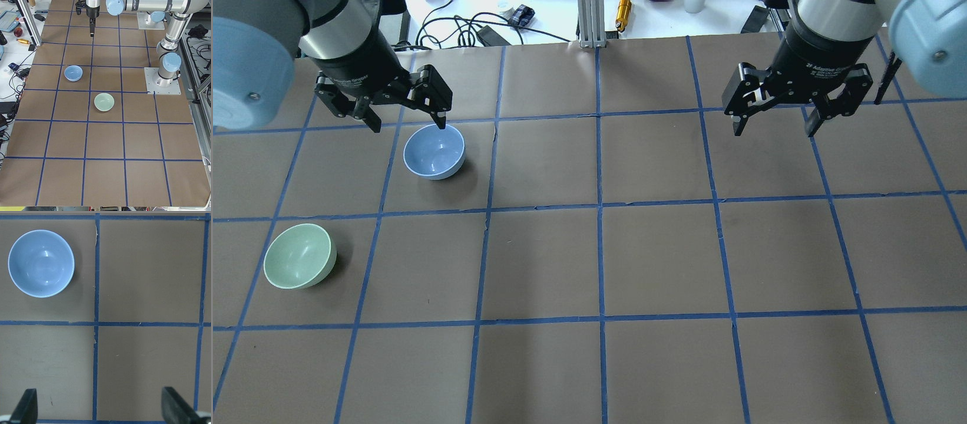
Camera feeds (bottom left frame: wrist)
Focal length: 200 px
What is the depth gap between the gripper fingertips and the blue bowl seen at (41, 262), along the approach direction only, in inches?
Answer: 12.3 in.
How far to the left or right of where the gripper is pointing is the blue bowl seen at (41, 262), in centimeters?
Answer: 10.6 cm left.
